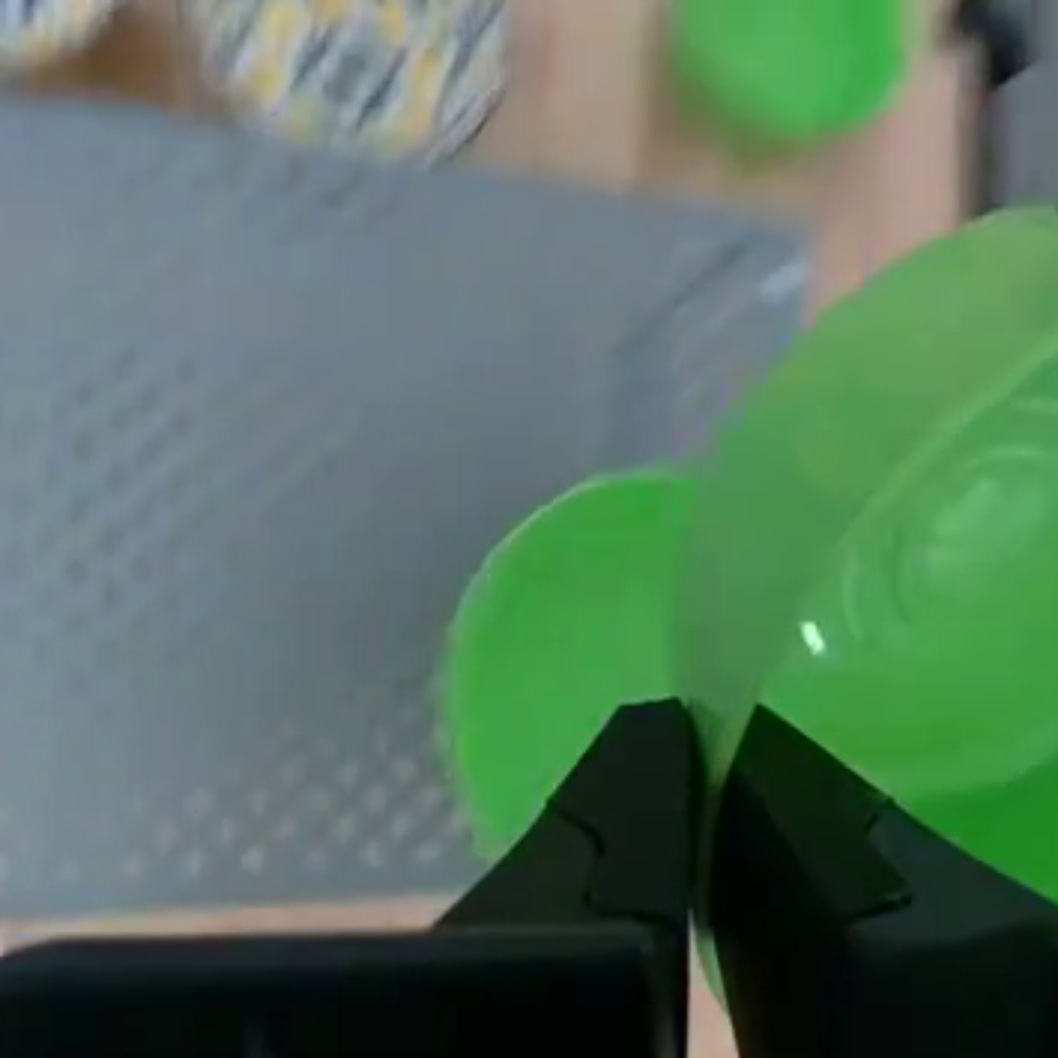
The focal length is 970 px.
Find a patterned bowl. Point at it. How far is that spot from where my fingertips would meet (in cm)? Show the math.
Where the fingertips would meet: at (674, 716), depth ≈ 11.0 cm
Patterned bowl: at (369, 76), depth ≈ 38.7 cm
Ahead = object depth − fingertip depth = 38.7 − 11.0 = 27.7 cm
Right of the fingertips ≈ -9.7 cm
Down from the fingertips ≈ -20.8 cm
Total distance = √(ahead² + right² + down²) = √(27.7² + (-9.7)² + (-20.8)²) = 36.0 cm
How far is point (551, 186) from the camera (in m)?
0.309
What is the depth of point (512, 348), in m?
0.306
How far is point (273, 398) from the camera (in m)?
0.283
